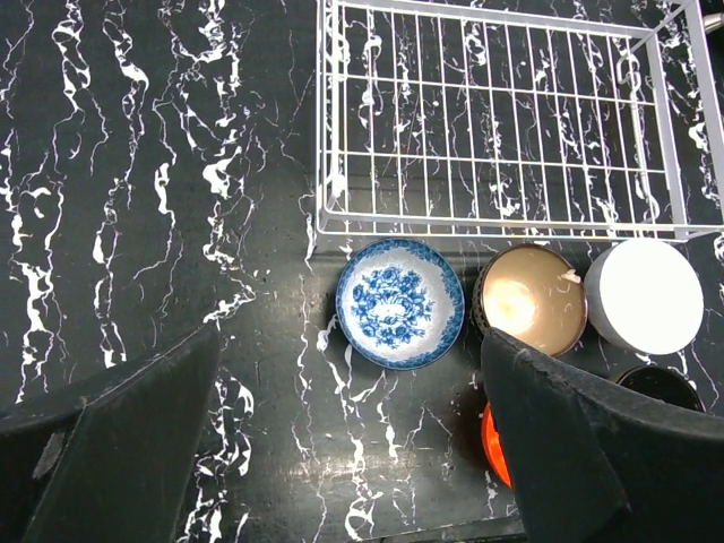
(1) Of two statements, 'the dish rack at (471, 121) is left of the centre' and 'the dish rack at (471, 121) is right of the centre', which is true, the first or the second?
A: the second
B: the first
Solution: A
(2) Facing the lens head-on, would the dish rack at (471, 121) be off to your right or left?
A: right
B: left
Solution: B
